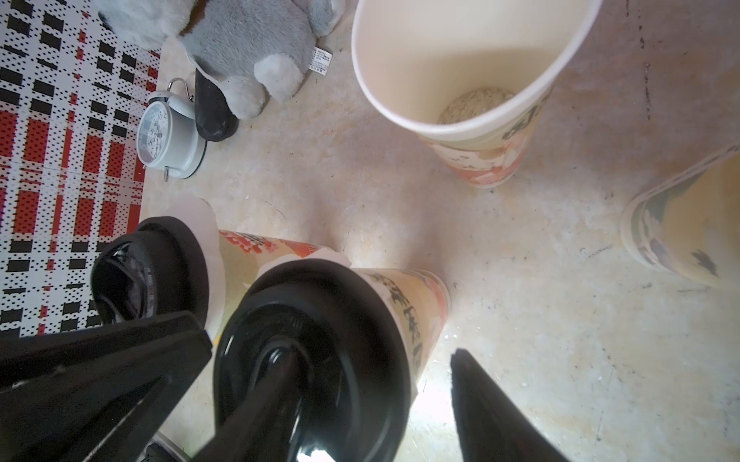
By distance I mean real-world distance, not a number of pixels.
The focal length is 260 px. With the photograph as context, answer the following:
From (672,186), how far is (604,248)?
0.272ft

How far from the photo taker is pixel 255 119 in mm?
397

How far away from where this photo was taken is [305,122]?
352mm

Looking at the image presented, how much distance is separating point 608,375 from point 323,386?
0.759ft

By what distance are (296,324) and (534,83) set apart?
11.1 cm

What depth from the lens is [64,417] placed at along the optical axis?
78mm

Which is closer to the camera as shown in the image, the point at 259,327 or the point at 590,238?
the point at 259,327

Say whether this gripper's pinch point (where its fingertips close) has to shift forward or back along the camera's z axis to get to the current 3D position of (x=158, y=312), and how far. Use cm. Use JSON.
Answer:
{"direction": "forward", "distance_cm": 4.5}

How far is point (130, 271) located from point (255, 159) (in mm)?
267

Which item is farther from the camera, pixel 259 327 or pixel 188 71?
pixel 188 71

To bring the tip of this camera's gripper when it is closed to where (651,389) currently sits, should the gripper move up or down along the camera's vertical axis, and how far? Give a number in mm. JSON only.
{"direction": "down", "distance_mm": 59}

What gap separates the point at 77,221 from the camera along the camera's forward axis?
1.628ft

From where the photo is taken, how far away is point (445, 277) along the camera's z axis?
256 millimetres

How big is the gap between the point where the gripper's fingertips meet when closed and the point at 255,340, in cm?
4.8

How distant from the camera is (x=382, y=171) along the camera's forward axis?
295mm

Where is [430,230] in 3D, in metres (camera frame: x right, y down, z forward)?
(0.060, 0.003, 0.266)

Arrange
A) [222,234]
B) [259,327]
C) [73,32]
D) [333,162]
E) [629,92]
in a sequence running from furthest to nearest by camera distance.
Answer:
[73,32] → [333,162] → [629,92] → [222,234] → [259,327]

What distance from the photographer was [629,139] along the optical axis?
0.665 ft

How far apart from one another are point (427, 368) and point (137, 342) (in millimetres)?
232

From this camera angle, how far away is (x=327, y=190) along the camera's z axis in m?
0.327

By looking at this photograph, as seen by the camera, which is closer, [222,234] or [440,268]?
[222,234]

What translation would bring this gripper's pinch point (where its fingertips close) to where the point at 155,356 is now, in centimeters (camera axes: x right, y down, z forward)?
(-8.1, -0.6, 0.0)

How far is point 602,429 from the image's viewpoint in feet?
0.642

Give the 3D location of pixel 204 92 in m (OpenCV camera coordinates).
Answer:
(-0.260, -0.194, 0.399)

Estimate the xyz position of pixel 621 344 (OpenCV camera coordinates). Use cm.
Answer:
(18.8, 8.3, 19.5)

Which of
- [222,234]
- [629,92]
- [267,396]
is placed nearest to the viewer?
[267,396]

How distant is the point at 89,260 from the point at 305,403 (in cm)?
68.9
